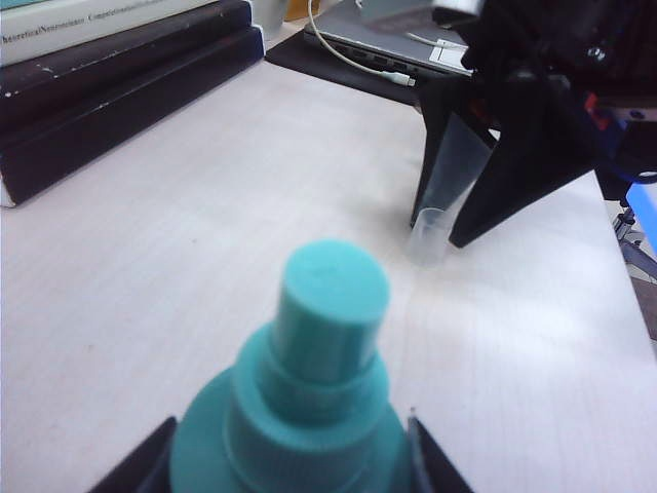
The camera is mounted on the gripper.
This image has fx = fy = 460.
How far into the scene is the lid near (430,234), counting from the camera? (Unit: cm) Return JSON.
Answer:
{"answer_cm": 24.5}
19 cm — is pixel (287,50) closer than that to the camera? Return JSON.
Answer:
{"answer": false}
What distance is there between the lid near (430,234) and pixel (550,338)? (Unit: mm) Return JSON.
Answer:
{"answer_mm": 76}
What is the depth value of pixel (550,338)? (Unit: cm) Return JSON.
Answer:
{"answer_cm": 22.6}
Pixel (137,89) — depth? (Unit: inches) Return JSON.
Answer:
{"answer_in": 11.5}
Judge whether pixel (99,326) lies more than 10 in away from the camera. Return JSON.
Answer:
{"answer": false}
